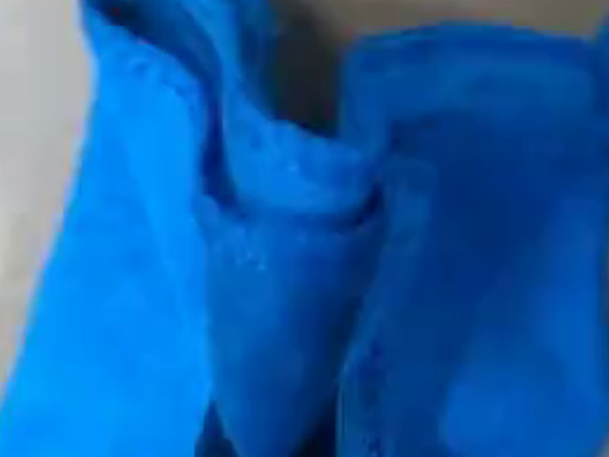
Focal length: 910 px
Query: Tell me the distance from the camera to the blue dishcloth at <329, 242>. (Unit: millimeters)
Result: Roughly 123 mm.
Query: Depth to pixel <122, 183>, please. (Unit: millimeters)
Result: Roughly 152 mm.
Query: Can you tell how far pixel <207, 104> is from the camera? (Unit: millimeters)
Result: Roughly 134 mm.
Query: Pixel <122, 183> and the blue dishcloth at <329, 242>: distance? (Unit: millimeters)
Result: Roughly 45 mm.
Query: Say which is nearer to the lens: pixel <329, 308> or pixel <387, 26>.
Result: Pixel <329, 308>.
